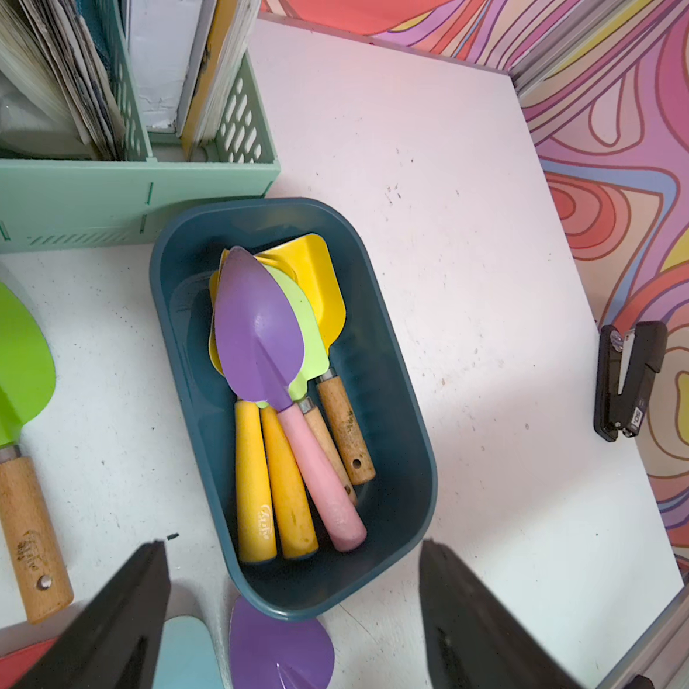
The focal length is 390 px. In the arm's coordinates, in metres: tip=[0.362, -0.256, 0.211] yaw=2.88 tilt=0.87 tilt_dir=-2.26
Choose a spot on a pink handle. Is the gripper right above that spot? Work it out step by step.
Pink handle: at (258, 322)
Where the gripper would land: (164, 507)
Gap right in the image ~ 0.041 m
Gap up in the image ~ 0.110 m
Image right, in the arm's axes = (cos(yaw), sin(yaw)) = (cos(2.88), sin(2.88)) = (-0.966, 0.259)
Image up, in the arm's axes = (-sin(yaw), cos(yaw)) = (-0.259, -0.966)
Move = gap right * image right + gap up * image up = 0.041 * (-0.966, 0.259) + 0.110 * (-0.259, -0.966) = (-0.068, -0.096) m
New position = tip + move = (0.362, -0.256) + (-0.068, -0.096) = (0.294, -0.352) m
Length of the move = sqrt((-0.068)**2 + (-0.096)**2) = 0.118 m
Lined up (within 0.02 m)? 0.118 >= 0.02, so no
